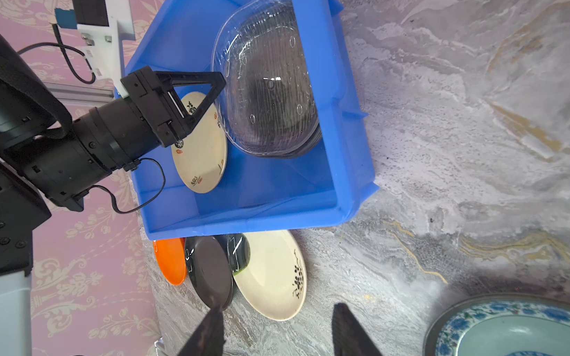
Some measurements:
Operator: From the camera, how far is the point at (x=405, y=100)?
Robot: 8.5 inches
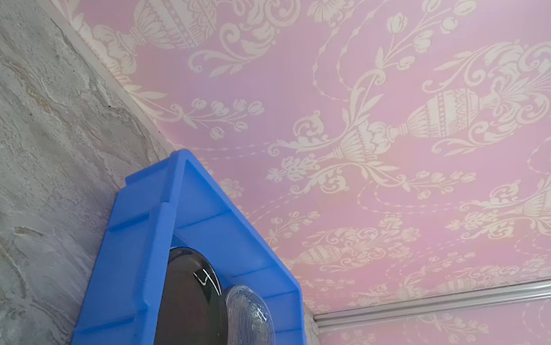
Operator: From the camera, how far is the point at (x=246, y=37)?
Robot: 17.2 inches
